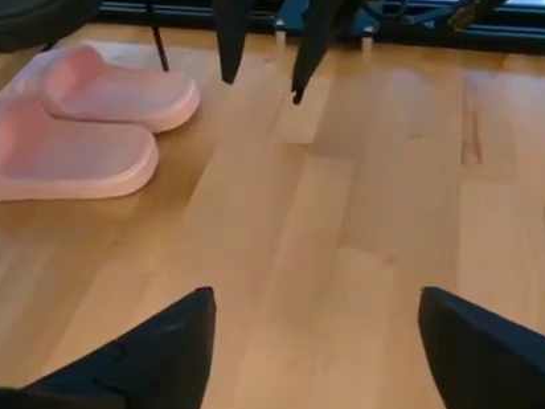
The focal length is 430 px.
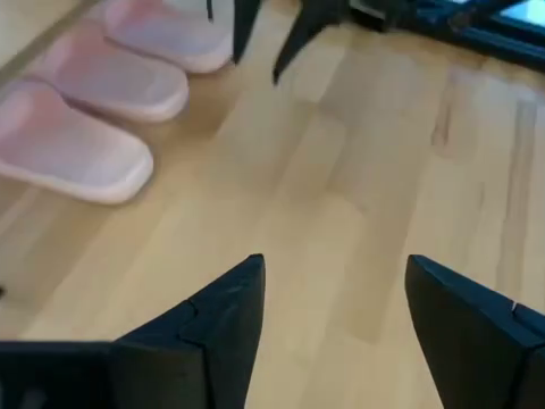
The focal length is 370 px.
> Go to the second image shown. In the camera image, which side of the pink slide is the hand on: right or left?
right
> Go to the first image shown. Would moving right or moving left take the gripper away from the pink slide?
right
